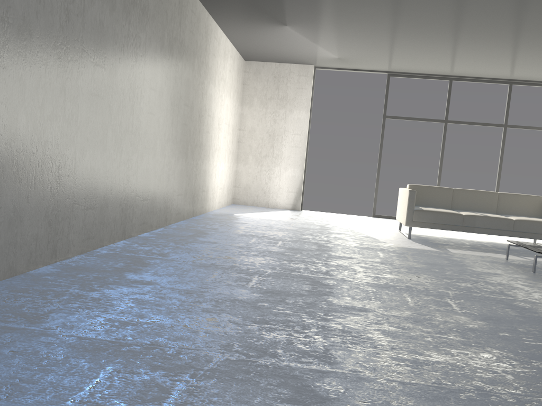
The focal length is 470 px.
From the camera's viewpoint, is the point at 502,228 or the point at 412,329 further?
the point at 502,228

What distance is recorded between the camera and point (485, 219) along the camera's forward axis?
550 centimetres

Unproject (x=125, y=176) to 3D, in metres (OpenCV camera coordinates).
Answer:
(-1.18, -0.22, 3.80)

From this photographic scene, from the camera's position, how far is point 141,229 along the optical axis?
13.9ft

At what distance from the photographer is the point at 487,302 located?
2905 millimetres

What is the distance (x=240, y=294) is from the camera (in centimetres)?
260

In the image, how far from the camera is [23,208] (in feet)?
8.40

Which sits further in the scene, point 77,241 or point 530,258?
point 530,258

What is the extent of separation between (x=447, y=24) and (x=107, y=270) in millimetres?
4565

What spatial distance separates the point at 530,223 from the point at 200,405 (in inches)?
205

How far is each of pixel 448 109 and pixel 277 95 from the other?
2899mm

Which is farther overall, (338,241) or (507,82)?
(507,82)

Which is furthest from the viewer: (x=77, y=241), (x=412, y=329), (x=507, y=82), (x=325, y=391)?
(x=507, y=82)

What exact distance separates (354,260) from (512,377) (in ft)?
7.02

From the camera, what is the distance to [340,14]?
529 cm

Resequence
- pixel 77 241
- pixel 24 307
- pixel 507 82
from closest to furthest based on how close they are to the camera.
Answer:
pixel 24 307 → pixel 77 241 → pixel 507 82

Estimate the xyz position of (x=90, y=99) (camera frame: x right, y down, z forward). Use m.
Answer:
(-1.21, -0.70, 3.15)

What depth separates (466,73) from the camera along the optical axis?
7560 millimetres

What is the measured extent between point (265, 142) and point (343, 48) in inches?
85.1

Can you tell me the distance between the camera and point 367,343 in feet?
6.60

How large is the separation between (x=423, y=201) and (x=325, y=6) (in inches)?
108

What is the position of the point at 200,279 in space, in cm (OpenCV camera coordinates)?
(-43, 46, 283)

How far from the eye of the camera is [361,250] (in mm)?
4455
